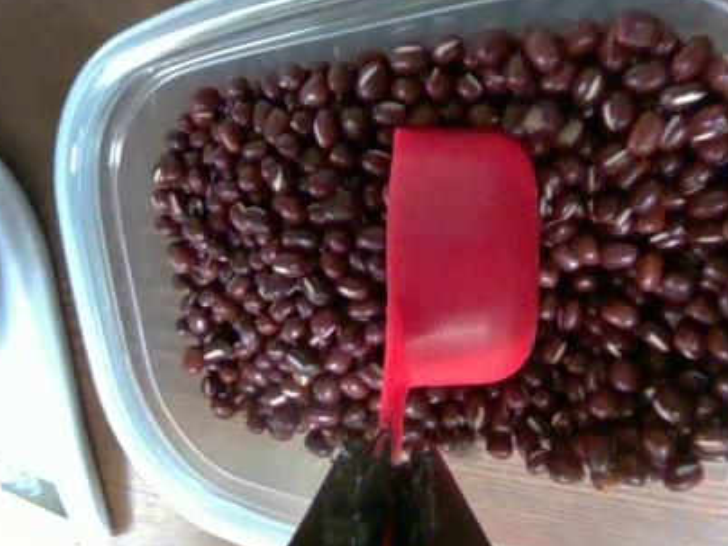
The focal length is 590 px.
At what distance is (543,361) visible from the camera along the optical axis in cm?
12.0

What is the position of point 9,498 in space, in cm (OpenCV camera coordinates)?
(-18.9, 12.1, 32.7)

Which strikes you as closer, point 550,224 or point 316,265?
point 550,224

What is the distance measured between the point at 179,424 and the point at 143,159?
0.229 feet

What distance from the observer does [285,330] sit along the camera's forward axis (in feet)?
0.474

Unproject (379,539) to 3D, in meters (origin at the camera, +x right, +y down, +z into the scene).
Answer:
(0.002, 0.033, 0.073)

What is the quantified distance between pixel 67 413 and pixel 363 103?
23.4 cm

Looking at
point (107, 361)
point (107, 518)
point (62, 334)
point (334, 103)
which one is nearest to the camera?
point (334, 103)

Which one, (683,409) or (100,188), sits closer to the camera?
(683,409)

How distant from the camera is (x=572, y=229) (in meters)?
0.109

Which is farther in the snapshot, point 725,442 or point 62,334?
point 62,334

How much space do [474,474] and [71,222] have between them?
0.139 metres

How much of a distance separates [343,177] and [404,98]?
2.2 centimetres

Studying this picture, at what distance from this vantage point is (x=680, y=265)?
0.103 metres

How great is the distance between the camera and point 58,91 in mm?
254

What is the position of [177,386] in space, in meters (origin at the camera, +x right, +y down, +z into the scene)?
(-0.049, 0.030, 0.158)

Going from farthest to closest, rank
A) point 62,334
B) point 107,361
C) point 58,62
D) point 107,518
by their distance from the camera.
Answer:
point 107,518 → point 62,334 → point 58,62 → point 107,361

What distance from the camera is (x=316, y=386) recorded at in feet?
0.471

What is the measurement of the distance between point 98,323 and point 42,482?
19.9 cm

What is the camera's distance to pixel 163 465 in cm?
14.8

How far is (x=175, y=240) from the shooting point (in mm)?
157

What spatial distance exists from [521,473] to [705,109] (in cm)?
12.6

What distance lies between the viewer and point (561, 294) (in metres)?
0.115
